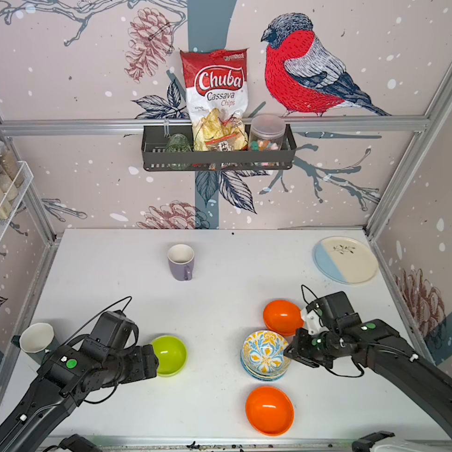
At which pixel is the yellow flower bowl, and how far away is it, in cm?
(263, 376), 81.7 cm
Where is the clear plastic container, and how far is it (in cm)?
(267, 130), 83.0 cm
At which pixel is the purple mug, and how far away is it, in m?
(181, 262), 1.023 m
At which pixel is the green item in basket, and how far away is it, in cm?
(173, 145), 93.4 cm
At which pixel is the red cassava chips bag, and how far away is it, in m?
(216, 82), 0.804 m
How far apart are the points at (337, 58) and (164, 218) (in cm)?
70.6
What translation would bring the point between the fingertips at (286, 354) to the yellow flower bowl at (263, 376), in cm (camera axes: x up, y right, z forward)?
-4.8, -6.2, -2.2
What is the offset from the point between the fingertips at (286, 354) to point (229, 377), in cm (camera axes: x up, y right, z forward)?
-7.7, -13.7, 5.5
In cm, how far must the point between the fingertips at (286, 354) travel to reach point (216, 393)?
20.6
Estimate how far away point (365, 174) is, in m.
1.127
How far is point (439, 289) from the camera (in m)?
0.946
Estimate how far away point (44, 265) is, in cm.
120.2
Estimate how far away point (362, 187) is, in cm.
118.0
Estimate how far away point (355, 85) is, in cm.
89.9
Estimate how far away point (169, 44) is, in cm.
82.8
